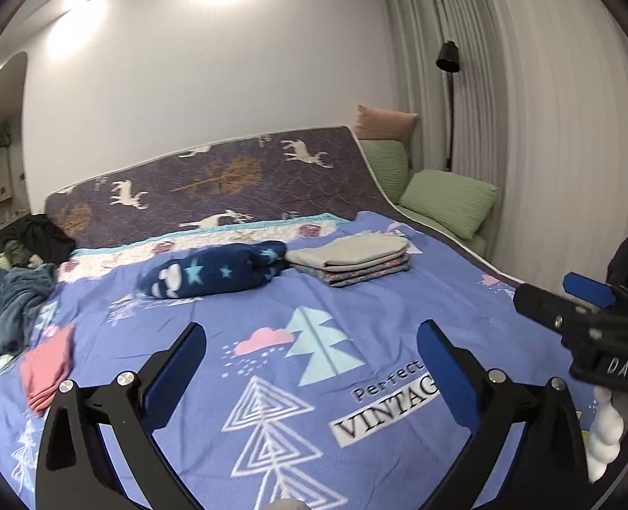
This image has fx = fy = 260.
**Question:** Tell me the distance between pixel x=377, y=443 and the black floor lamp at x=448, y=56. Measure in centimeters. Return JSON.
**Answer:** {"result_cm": 138.5}

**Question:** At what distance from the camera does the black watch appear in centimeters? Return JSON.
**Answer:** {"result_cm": null}

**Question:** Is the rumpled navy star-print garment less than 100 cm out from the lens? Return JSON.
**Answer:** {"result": true}

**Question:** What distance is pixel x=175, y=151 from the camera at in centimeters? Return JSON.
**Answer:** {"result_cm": 115.5}

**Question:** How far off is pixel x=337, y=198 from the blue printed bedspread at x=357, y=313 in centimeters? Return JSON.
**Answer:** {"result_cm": 88.3}

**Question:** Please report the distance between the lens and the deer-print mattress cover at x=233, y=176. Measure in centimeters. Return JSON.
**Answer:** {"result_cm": 117.0}

